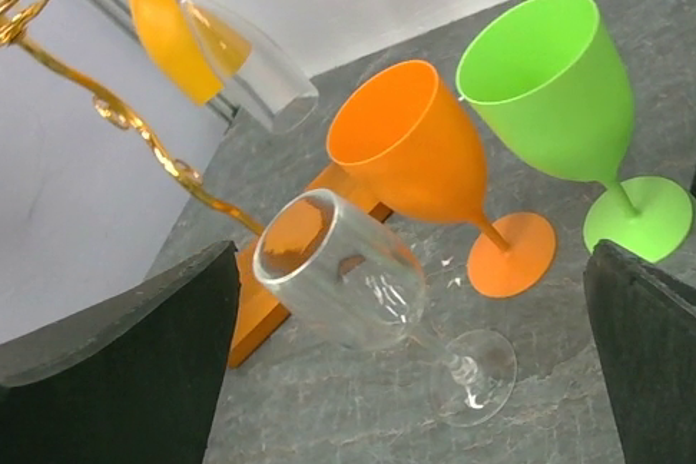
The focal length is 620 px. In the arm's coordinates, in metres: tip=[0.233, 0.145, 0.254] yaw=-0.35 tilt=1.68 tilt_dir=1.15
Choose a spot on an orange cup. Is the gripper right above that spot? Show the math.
Orange cup: pixel (406, 145)
Where the gripper would land: below the picture
Error right in the picture ≈ -0.064 m
Error up in the picture ≈ 0.165 m
Picture right, in the arm's axes = (cos(yaw), sin(yaw)) = (cos(-0.35), sin(-0.35)) = (0.939, -0.343)
Picture up, in the arm's axes = (-sin(yaw), cos(yaw)) = (0.343, 0.939)
Move = error right × picture right + error up × picture up = -0.064 × (0.939, -0.343) + 0.165 × (0.343, 0.939) = (-0.004, 0.177) m
Target = tip + move = (0.233, 0.145) + (-0.004, 0.177) = (0.229, 0.322) m
Distance to move = √((-0.004)² + 0.177²) = 0.177 m
Lined up (within 0.02 m)? 0.177 ≥ 0.02, so no
